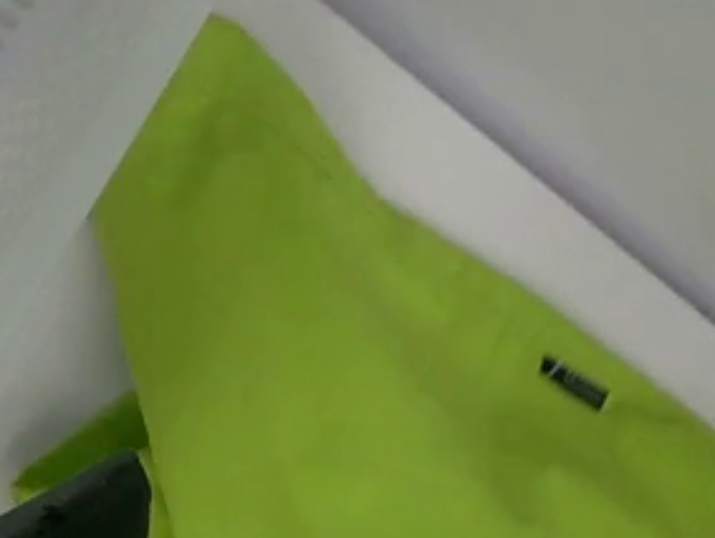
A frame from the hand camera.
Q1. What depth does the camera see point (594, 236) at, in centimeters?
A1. 44.9 cm

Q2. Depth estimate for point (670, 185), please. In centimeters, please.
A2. 40.6 cm

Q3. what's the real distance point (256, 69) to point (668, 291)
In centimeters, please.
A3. 22.1 cm

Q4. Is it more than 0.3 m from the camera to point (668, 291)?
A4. Yes

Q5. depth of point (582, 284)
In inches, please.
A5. 17.5 in

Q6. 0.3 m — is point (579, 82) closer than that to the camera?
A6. No

